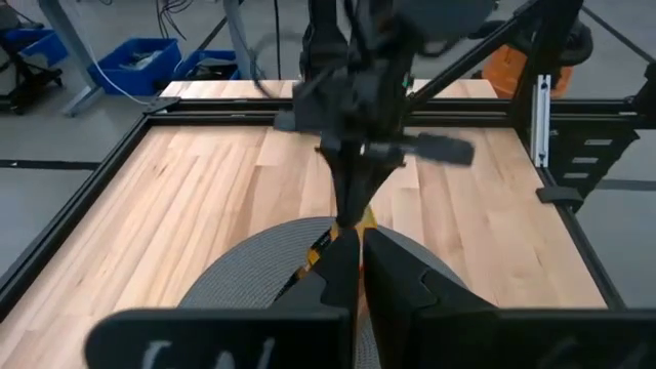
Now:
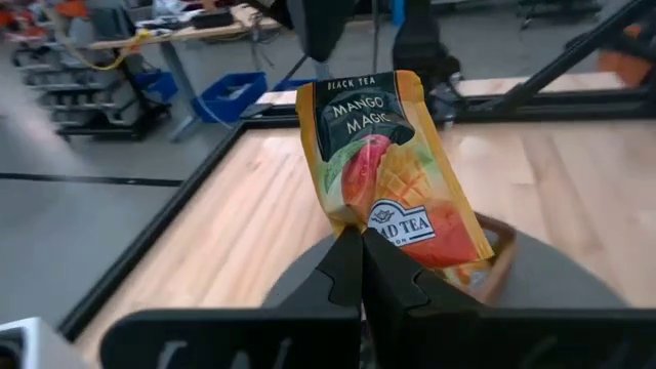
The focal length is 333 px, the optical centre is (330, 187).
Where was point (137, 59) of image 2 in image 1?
[6, 11]
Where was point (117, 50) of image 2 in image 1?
out of view
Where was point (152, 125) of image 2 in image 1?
[37, 96]
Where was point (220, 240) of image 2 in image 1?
[125, 253]
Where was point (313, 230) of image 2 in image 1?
[221, 240]
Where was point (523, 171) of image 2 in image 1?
[411, 176]
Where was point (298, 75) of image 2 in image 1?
[214, 45]
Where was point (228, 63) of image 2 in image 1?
[131, 24]
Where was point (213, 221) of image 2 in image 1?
[117, 233]
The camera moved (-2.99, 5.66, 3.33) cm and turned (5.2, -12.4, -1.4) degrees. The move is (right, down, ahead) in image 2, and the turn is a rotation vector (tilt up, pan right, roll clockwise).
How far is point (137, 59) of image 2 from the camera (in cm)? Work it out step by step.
In image 1: (6, 11)
Lens distortion: small
With the camera's turn undone = (6, 11) rotated by (-5.2, 12.4, 1.4) degrees = (135, 66)
Parallax in y = 66 − 59 = 7 px, too small to triangulate
Depth ≈ 290.2 cm
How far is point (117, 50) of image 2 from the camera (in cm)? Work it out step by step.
In image 1: out of view, so can't triangulate
Depth ≈ 242.6 cm
